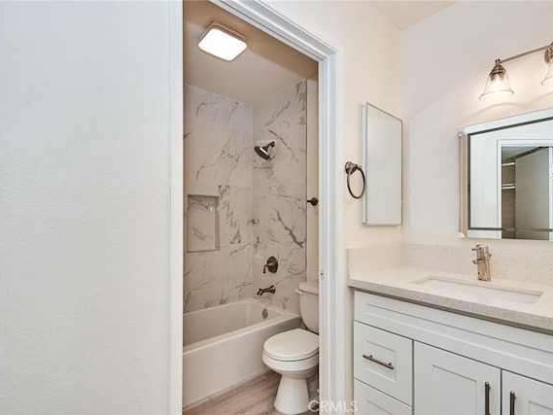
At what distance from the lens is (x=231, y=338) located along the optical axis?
2.05 metres

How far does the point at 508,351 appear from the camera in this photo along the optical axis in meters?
1.03

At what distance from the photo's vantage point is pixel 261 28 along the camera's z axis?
1.26m

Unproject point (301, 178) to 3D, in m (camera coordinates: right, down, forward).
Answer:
(0.22, -0.25, 2.49)

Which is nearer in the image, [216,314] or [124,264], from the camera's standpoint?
[124,264]

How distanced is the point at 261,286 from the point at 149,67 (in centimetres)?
235

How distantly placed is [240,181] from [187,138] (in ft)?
2.20

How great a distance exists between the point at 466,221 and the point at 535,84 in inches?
30.1

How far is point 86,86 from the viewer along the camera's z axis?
81cm

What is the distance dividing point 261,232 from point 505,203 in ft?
6.60

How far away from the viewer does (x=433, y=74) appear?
1791mm

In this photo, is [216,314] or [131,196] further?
[216,314]

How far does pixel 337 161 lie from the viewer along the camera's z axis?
149 centimetres

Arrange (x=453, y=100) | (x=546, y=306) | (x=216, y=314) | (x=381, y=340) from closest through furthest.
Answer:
(x=546, y=306), (x=381, y=340), (x=453, y=100), (x=216, y=314)

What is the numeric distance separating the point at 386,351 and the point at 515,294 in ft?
2.21

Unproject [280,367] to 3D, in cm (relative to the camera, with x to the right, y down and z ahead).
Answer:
(2, 96, 172)

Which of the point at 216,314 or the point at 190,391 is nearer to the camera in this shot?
the point at 190,391

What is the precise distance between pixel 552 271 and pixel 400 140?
1062 mm

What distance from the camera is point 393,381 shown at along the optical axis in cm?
136

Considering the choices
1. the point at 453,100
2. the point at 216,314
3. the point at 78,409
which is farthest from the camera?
the point at 216,314

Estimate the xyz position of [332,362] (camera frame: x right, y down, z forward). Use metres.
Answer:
(0.30, 0.81, 1.50)

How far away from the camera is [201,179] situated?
275 centimetres

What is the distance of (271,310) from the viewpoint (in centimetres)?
267
